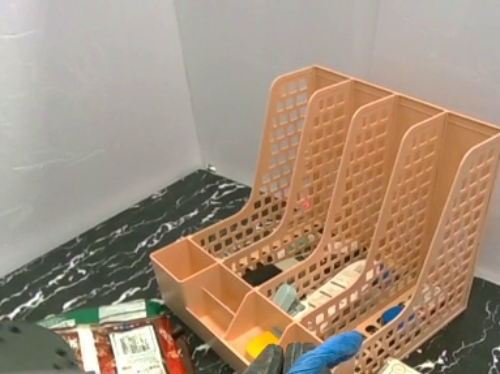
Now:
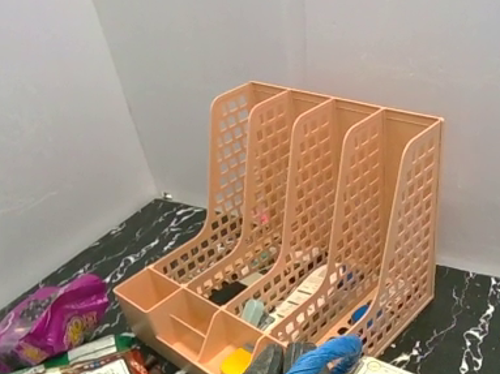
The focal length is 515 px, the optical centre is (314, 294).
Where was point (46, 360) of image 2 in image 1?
[77, 314]
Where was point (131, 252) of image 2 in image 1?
[169, 219]
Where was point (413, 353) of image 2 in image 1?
[438, 362]
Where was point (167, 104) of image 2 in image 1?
[225, 77]
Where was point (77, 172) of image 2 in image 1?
[128, 133]
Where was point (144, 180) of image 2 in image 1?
[191, 149]
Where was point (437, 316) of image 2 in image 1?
[468, 327]
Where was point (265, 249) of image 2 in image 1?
[304, 236]
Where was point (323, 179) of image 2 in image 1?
[373, 174]
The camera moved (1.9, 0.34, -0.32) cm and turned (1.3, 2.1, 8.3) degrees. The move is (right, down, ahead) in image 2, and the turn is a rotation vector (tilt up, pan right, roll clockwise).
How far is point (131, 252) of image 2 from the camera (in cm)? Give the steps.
In image 1: (169, 219)
Lens distortion: small
With the camera's turn undone = (169, 219) rotated by (-1.3, -2.1, -8.3) degrees = (140, 253)
Disparity in x = 140 − 131 = 9 px, too small to triangulate
Estimated depth ≈ 93.7 cm
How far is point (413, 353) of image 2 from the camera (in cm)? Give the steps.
In image 1: (438, 362)
Lens distortion: small
With the camera's turn undone = (438, 362) rotated by (-1.3, -2.1, -8.3) degrees = (428, 356)
Disparity in x = 428 − 413 = 15 px
Pixels from centre = 428 − 314 = 114 px
Depth = (focal length × move right − pixels from centre × move ahead) / disparity = (515 × 1.9 − 114 × (-0.32)) / 15 = (978.5 − (-36.48)) / 15 = 1014.98 / 15 = 67.7 cm
